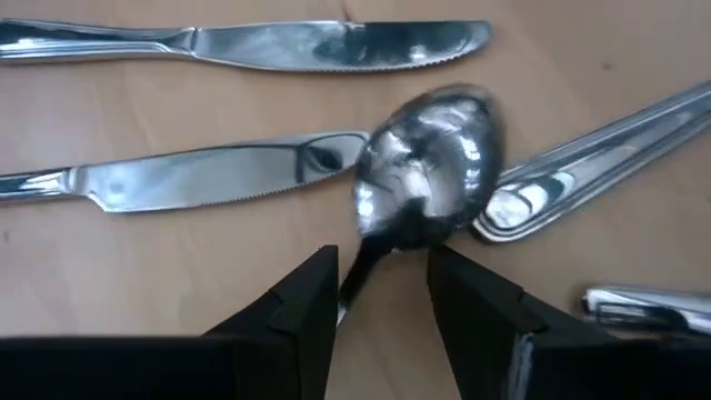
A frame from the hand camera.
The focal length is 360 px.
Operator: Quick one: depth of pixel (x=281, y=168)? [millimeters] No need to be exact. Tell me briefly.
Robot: Pixel (x=281, y=168) appears at a camera distance of 125 mm.
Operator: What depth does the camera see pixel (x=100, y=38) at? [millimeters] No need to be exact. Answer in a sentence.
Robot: Seen from the camera, pixel (x=100, y=38) lies at a depth of 150 mm.
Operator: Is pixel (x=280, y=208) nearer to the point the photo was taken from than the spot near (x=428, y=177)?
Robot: nope
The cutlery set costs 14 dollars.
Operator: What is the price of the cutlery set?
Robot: The cutlery set costs 14 dollars.
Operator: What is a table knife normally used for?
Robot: It is normally used for cutting or spreading food.
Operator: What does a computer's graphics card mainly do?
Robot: It mainly produces the images that are shown on the screen.
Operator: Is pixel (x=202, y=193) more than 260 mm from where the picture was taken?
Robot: nope
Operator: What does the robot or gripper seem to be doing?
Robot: It seems to be picking up or sorting cutlery on a table.
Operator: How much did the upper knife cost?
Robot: Can't tell from the photo.
